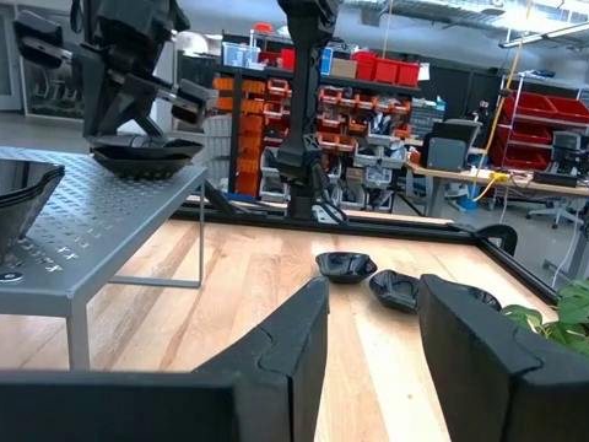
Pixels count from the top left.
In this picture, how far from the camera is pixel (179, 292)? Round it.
51 centimetres
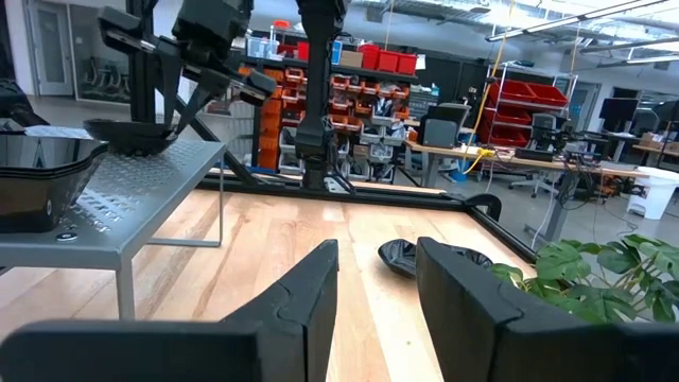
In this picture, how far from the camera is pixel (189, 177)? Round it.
30 centimetres
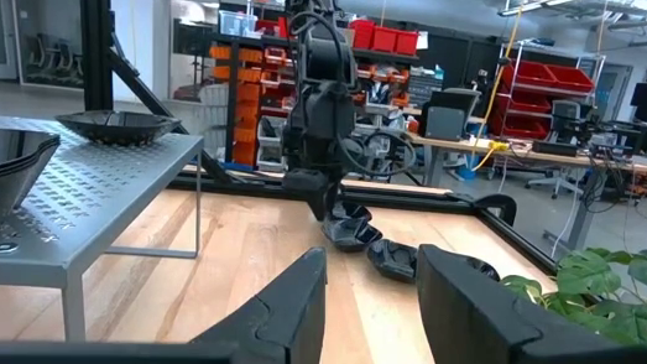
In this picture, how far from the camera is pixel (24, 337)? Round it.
34 centimetres
